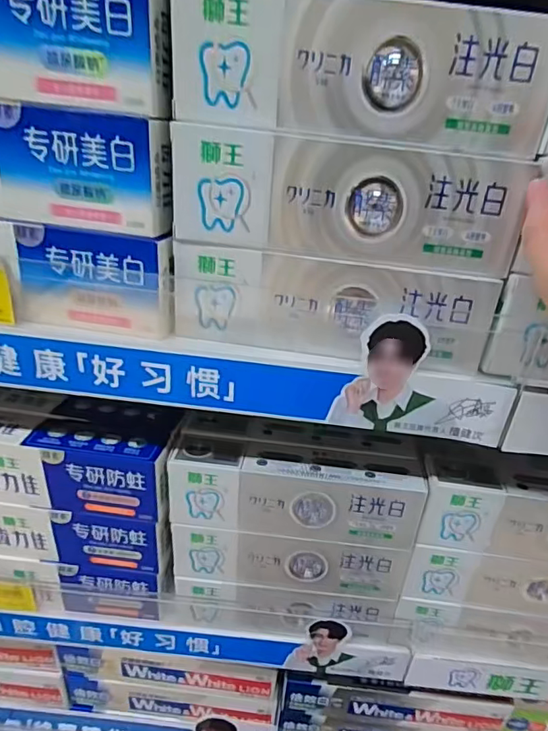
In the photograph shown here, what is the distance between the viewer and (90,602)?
0.421 m

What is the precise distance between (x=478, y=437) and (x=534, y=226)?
0.398 ft

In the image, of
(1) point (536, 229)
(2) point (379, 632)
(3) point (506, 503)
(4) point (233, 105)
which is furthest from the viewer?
(2) point (379, 632)

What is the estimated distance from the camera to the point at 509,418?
1.002ft

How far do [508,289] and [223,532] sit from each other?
255mm

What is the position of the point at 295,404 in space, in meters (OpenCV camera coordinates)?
(0.014, 0.028, 0.326)

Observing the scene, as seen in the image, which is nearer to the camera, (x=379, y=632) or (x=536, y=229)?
(x=536, y=229)

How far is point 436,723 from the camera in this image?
45.9 cm

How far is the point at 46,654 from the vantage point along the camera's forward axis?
0.504m

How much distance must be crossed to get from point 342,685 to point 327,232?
41.7 cm

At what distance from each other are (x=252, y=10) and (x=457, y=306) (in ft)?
0.568

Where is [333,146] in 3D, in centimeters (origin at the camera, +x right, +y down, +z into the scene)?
(3.1, -10.5, 28.9)

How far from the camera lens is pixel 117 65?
289 millimetres

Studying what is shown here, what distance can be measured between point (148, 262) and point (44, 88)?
0.090 metres

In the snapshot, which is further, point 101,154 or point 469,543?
point 469,543

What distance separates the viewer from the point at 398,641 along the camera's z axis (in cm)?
40.6

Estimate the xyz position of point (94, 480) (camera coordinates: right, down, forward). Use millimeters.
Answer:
(-130, 88, 375)

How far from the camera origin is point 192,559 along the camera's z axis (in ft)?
1.302

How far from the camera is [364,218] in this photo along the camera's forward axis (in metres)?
0.297

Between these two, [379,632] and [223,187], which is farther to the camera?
[379,632]

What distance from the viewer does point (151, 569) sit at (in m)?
0.405

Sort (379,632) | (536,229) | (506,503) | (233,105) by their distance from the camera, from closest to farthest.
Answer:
(536,229) → (233,105) → (506,503) → (379,632)

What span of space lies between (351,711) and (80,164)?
1.680 ft
